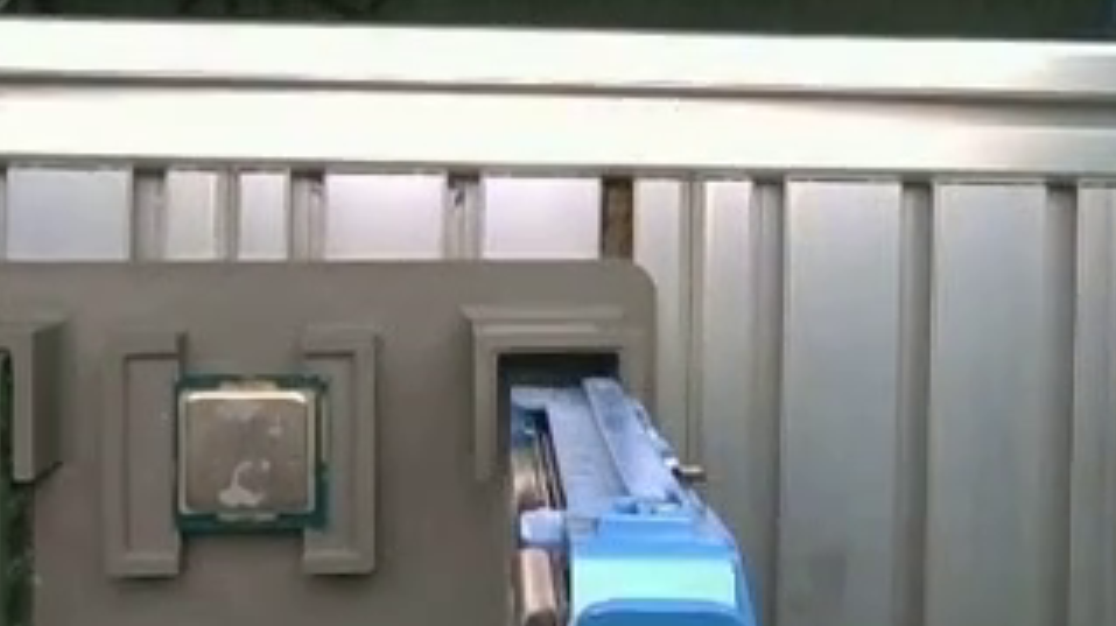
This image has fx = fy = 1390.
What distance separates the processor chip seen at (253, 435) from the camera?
Around 33.1 centimeters
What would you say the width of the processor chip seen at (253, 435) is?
Around 3.3 centimeters
